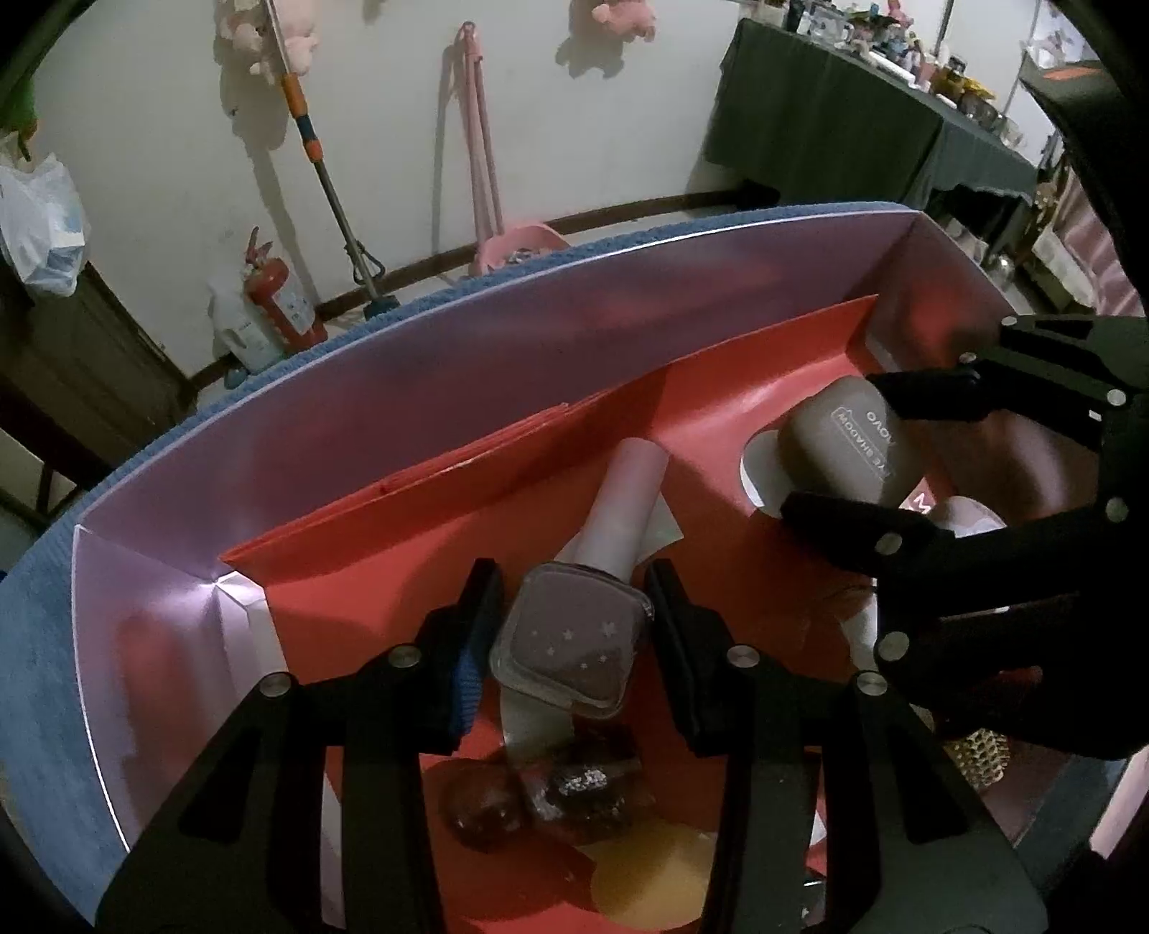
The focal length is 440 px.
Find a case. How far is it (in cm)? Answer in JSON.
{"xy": [848, 446], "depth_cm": 12.0}
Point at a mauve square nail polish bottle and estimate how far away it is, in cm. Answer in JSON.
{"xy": [568, 640], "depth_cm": 9.7}
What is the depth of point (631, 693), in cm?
11.2
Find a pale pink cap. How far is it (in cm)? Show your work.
Position in the image: (629, 496)
Edges: (596, 497), (650, 515)
Size in the image = √((650 - 596)² + (515 - 497)²) = 57 px
True size ≈ 1.6 cm
Depth = focal length × true size / size in the image = 440 × 1.6 / 57 = 12.4 cm
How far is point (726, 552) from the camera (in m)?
0.130
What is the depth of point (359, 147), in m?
0.750
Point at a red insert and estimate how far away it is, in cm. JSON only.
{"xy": [403, 554], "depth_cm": 12.8}
